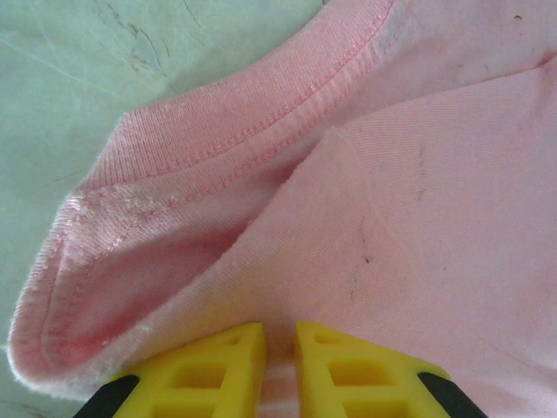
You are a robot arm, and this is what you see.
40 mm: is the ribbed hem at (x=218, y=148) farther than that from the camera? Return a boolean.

True

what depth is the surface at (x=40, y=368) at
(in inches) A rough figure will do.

The depth is 3 in.

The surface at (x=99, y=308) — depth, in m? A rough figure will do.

Somewhere near 0.07 m.

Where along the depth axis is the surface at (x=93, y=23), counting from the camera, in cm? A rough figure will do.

I'd say 7 cm.

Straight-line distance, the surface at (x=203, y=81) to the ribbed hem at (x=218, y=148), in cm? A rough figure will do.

Straight line: 2 cm.

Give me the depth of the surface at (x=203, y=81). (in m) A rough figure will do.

Around 0.08 m.

